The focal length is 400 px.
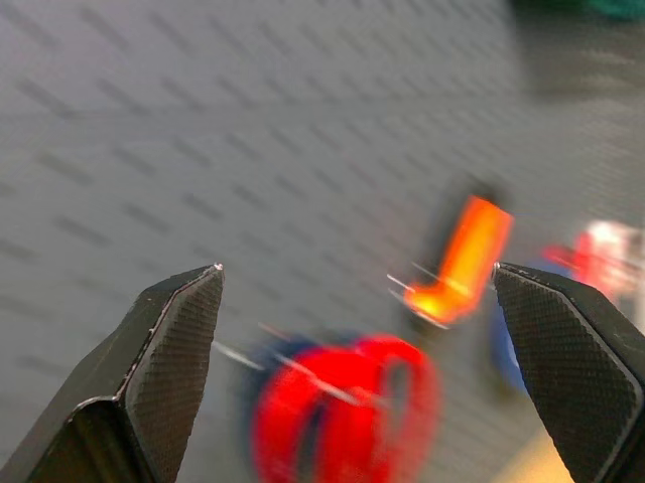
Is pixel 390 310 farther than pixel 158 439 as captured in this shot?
Yes

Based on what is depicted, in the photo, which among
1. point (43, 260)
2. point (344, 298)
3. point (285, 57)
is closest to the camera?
point (43, 260)

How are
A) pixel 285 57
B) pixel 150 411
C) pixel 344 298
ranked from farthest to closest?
pixel 344 298
pixel 285 57
pixel 150 411

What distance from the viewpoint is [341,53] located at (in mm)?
217

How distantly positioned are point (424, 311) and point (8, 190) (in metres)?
0.230

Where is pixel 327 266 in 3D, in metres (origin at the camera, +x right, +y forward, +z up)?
(0.003, 0.225, -0.013)

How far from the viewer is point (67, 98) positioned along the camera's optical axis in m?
0.148

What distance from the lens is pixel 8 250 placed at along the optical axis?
14.3cm

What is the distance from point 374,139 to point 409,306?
10.9cm

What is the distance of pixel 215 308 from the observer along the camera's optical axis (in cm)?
10.1

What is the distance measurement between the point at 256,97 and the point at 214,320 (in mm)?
129

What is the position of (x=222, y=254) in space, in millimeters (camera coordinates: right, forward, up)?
(-47, 189, -5)

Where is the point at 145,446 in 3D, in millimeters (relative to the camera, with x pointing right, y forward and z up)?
(-27, 61, -32)

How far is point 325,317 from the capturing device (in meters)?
0.226

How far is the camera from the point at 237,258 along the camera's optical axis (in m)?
0.194

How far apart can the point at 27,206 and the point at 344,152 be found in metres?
0.151

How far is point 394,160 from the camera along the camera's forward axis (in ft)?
0.813

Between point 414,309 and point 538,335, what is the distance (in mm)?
181

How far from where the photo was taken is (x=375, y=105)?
23.5 cm

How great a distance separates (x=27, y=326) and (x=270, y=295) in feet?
0.336

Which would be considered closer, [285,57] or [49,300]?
[49,300]

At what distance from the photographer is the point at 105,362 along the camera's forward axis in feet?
0.204

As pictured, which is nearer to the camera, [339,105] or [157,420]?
[157,420]
